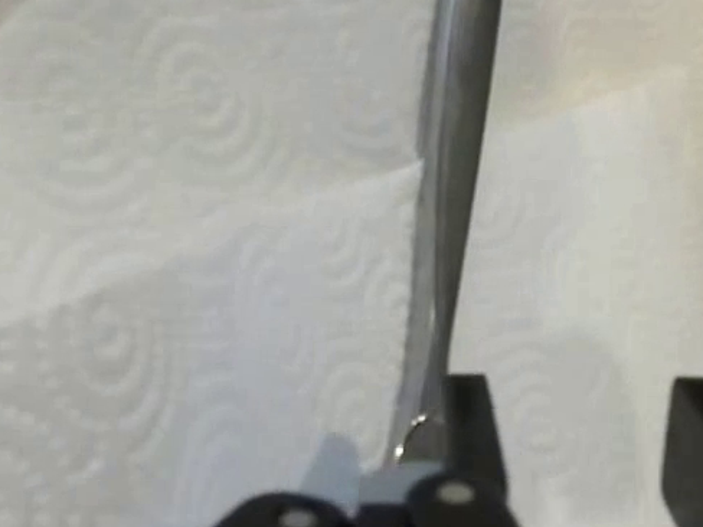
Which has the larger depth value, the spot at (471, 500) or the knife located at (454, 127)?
The knife located at (454, 127).
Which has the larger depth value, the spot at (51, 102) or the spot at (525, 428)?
The spot at (525, 428).
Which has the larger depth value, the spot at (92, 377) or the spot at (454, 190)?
The spot at (454, 190).
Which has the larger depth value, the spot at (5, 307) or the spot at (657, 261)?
The spot at (657, 261).
